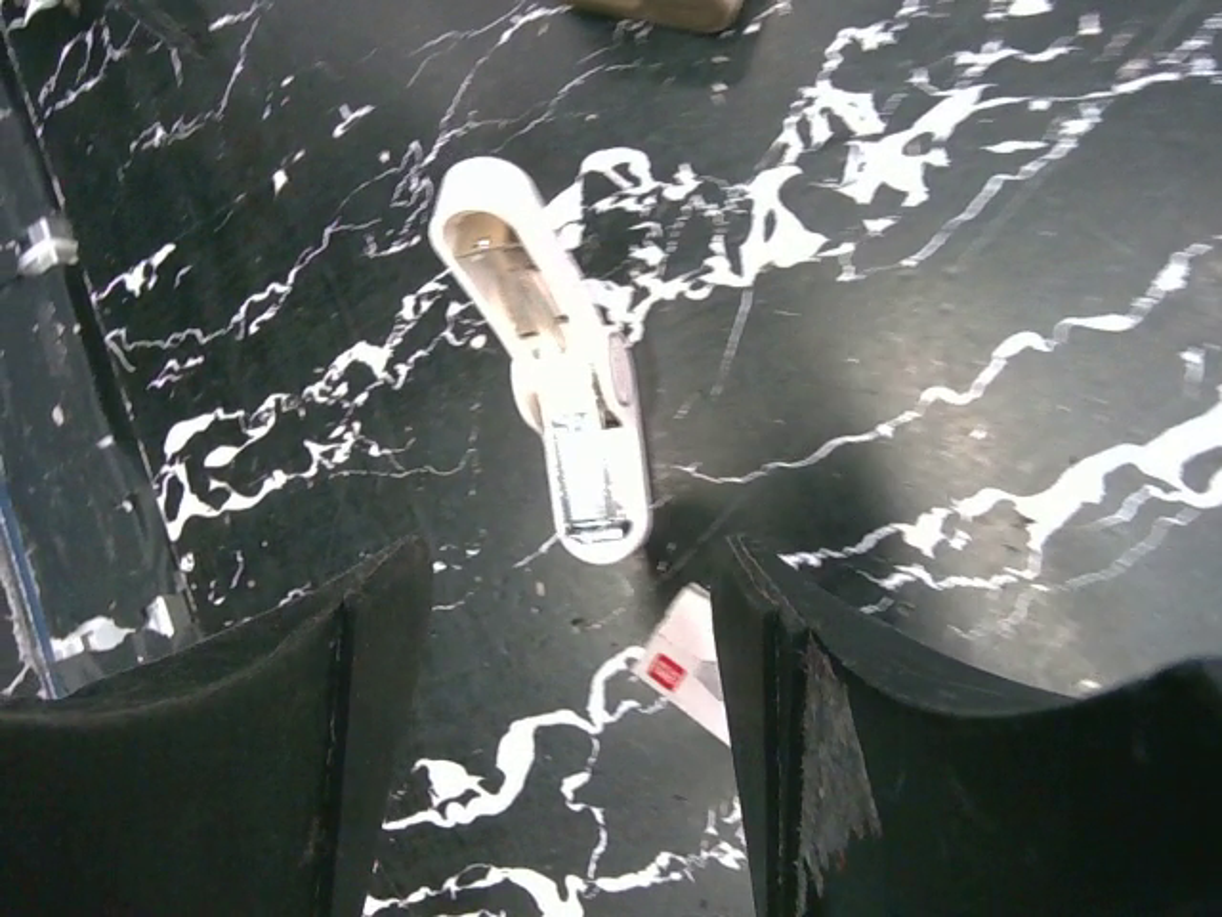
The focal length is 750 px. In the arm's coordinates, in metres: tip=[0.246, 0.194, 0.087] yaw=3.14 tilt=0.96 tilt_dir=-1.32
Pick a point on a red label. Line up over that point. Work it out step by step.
Red label: at (669, 673)
Going straight down, the gripper lands at: (661, 531)
Error right in the image ~ 0.006 m
Error up in the image ~ -0.036 m
Image right, in the arm's axes = (cos(yaw), sin(yaw)) = (cos(3.14), sin(3.14)) = (-1.000, 0.002)
Image up, in the arm's axes = (-sin(yaw), cos(yaw)) = (-0.002, -1.000)
Move = error right * image right + error up * image up = 0.006 * (-1.000, 0.002) + (-0.036) * (-0.002, -1.000) = (-0.006, 0.036) m
Target = tip + move = (0.246, 0.194) + (-0.006, 0.036) = (0.240, 0.230) m
Distance to move = sqrt((-0.006)**2 + 0.036**2) = 0.036 m
Already lined up (within 0.02 m)? 0.036 >= 0.02, so no
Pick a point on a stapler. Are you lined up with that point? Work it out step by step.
Stapler: at (489, 230)
Going straight down, the gripper lands at: (661, 531)
Error right in the image ~ -0.022 m
Error up in the image ~ 0.069 m
Image right, in the arm's axes = (cos(yaw), sin(yaw)) = (cos(3.14), sin(3.14)) = (-1.000, 0.002)
Image up, in the arm's axes = (-sin(yaw), cos(yaw)) = (-0.002, -1.000)
Move = error right * image right + error up * image up = -0.022 * (-1.000, 0.002) + 0.069 * (-0.002, -1.000) = (0.022, -0.069) m
Target = tip + move = (0.246, 0.194) + (0.022, -0.069) = (0.268, 0.125) m
Distance to move = sqrt(0.022**2 + (-0.069)**2) = 0.072 m
Lined up (within 0.02 m)? 0.072 >= 0.02, so no
